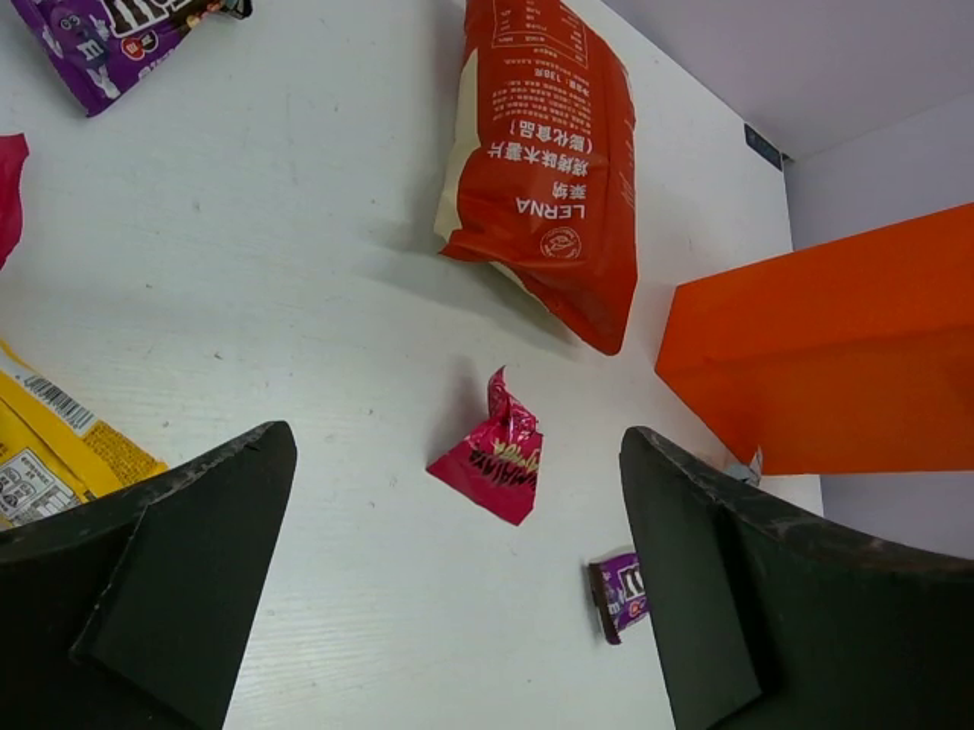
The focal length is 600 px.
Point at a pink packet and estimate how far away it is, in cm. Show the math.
Location: (492, 467)
Opposite edges: (472, 499), (532, 415)
Span in the image = √((532 − 472)² + (499 − 415)²) = 103 px
Physical span ≈ 7.0 cm
Distance = focal length × physical span ÷ span in the image = 600 × 7.0 ÷ 103 = 40.8 cm
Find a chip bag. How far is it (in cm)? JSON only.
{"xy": [539, 190], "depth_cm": 38.8}
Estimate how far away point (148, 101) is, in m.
0.310
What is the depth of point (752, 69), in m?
0.719
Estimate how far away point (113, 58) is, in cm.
28.7
